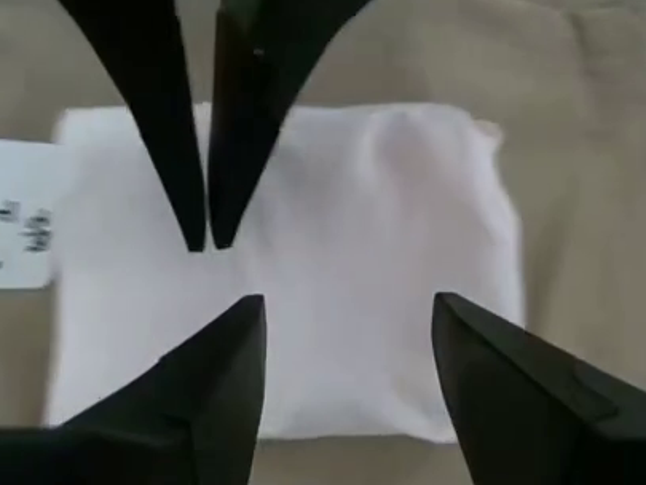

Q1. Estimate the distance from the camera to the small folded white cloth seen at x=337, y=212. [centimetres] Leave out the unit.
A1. 15.7

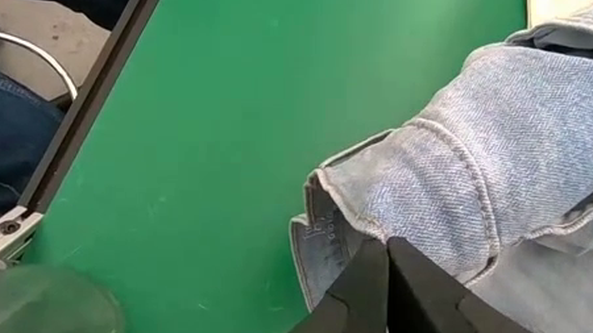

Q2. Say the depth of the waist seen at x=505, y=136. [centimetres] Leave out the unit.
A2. 17.9

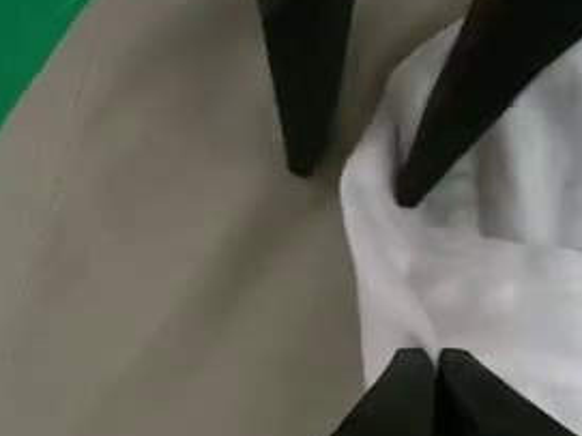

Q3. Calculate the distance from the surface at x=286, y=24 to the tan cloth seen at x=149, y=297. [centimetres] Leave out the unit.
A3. 5.5

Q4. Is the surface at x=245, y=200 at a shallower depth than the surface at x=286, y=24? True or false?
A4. false

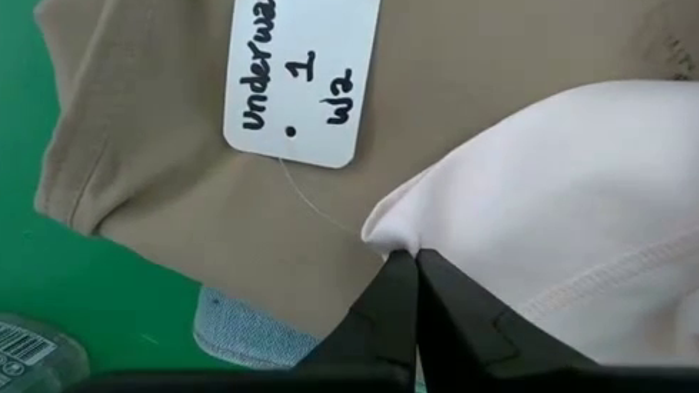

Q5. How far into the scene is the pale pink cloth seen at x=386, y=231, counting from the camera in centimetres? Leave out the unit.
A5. 11.2

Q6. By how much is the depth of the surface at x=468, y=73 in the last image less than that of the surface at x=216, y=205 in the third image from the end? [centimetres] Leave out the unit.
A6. 20.4

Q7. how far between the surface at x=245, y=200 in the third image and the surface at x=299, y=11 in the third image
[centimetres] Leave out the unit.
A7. 4.0

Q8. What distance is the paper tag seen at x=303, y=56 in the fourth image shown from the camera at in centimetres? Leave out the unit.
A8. 11.8

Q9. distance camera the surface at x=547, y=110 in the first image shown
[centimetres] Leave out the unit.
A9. 19.1

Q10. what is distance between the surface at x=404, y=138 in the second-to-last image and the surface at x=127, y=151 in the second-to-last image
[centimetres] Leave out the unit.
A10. 5.4

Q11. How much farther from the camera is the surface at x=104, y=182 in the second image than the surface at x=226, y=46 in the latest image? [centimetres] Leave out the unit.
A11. 20.3

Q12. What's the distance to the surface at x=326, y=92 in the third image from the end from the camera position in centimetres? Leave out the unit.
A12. 35.3

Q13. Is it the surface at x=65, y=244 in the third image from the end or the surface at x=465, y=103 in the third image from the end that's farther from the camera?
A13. surface at x=65, y=244 in the third image from the end

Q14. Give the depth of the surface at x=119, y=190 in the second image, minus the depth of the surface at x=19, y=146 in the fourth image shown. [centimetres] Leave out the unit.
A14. 11.6

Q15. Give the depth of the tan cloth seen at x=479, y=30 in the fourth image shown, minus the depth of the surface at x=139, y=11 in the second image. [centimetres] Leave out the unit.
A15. -24.2

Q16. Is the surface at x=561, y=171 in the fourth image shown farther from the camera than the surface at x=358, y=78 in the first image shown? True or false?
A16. false

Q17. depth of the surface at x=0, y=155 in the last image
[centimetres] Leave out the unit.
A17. 20.6

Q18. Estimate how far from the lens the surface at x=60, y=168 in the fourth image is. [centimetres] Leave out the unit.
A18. 11.4

